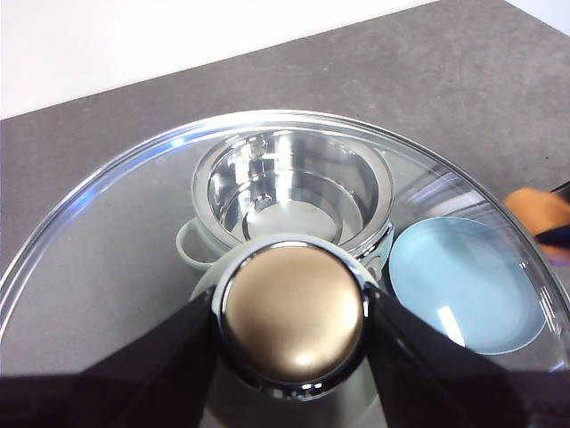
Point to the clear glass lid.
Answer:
[117,259]

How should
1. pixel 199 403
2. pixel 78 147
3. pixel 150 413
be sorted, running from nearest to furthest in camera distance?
pixel 150 413 < pixel 199 403 < pixel 78 147

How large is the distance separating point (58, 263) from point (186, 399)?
1.799 ft

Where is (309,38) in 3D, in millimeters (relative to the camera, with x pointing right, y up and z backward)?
(41, 400, -923)

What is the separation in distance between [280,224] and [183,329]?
433mm

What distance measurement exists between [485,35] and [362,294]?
101.5 centimetres

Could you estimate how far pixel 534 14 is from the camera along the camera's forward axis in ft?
3.26

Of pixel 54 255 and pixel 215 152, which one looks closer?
pixel 215 152

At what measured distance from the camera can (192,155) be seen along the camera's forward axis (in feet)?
2.25

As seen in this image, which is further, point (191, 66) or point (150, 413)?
point (191, 66)

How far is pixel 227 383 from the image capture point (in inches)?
4.41

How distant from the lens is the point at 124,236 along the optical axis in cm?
58.5

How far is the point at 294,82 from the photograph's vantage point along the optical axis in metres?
0.82

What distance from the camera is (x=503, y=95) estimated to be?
2.583ft

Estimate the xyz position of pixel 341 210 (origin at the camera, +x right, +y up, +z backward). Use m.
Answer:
(0.065, 0.005, -0.526)

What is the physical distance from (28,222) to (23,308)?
148 mm

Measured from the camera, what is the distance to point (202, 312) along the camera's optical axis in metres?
0.11

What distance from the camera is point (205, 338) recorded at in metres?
0.11
